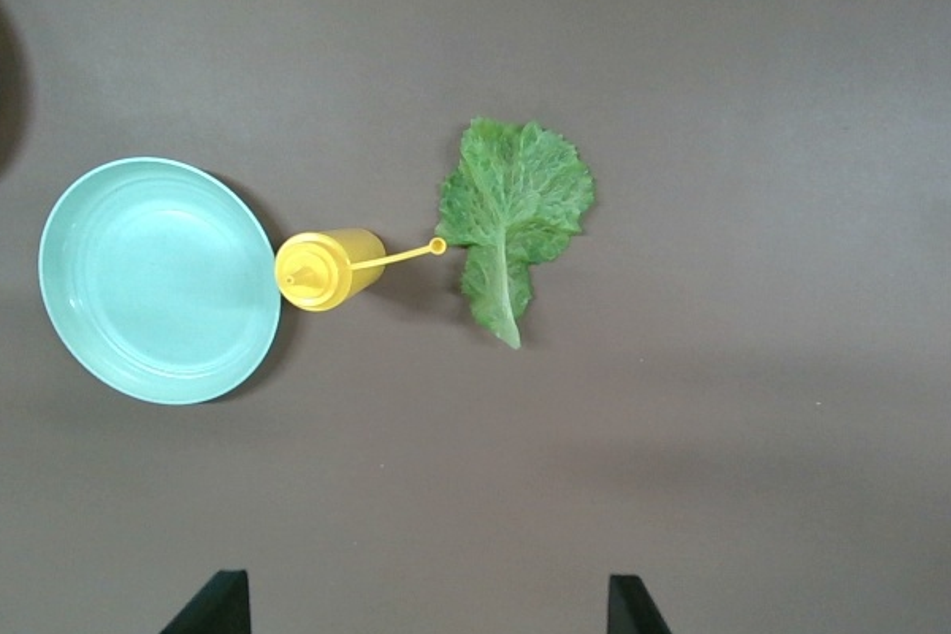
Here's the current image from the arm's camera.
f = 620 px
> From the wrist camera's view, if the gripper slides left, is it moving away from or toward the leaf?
away from
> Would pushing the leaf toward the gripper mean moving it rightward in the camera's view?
no
